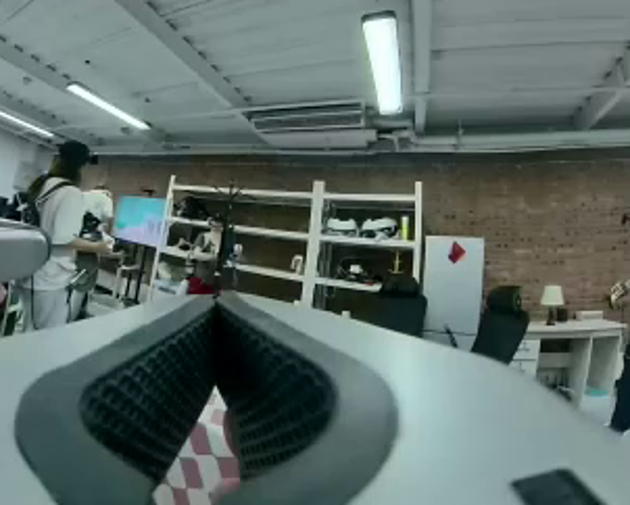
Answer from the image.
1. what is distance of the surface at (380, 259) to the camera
376.3 centimetres
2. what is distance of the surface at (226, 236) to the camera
251.3 centimetres
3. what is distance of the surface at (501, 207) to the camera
348.8 centimetres
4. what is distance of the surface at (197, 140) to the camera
451.4 centimetres
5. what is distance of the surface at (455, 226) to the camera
361.8 centimetres
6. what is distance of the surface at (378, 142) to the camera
369.4 centimetres
